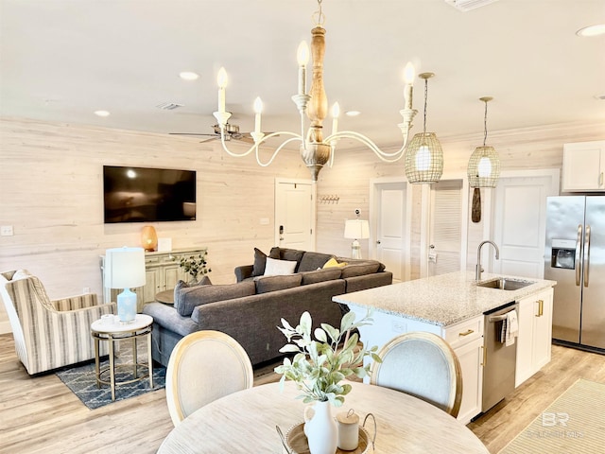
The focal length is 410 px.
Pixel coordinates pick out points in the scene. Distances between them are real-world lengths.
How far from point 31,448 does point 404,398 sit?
2458 millimetres

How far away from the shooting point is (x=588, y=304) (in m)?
4.48

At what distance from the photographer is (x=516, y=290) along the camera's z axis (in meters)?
3.32

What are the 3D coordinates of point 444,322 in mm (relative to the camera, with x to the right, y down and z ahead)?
(852, 569, 2455)

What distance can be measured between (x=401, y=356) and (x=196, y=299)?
83.7 inches

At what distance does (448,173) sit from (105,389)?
17.2 ft

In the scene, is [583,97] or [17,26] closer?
[17,26]

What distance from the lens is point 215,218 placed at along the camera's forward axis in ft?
22.6

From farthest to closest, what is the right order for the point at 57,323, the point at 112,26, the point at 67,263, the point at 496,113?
the point at 67,263 → the point at 496,113 → the point at 57,323 → the point at 112,26

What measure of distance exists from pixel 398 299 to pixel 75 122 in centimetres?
475

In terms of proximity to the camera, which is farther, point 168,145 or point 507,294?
point 168,145

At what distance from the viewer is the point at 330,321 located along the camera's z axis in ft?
14.7

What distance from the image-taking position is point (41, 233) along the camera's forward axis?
206 inches

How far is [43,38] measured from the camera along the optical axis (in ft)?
8.47

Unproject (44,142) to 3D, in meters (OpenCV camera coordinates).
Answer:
(-3.28, -1.08, 5.22)

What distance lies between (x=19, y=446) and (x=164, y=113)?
345cm

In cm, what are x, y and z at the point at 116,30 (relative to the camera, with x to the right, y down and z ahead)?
(-112, -118, 247)

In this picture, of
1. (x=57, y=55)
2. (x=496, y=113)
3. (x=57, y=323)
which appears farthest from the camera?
(x=496, y=113)

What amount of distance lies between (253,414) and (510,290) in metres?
2.83

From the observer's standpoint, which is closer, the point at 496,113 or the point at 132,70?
the point at 132,70

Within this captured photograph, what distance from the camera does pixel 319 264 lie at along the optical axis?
5770 mm

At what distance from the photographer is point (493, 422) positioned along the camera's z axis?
119 inches

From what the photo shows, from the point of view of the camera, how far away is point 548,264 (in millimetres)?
4738
